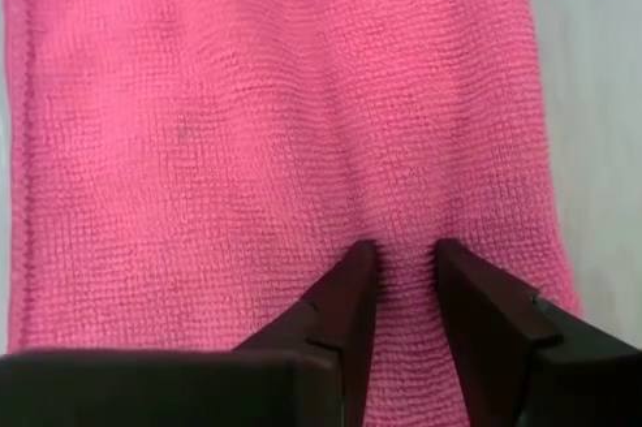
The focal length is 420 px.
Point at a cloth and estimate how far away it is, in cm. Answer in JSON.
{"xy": [278, 107], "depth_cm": 10.1}
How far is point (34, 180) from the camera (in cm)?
10.2
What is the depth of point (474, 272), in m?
0.086
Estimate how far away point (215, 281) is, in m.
0.100
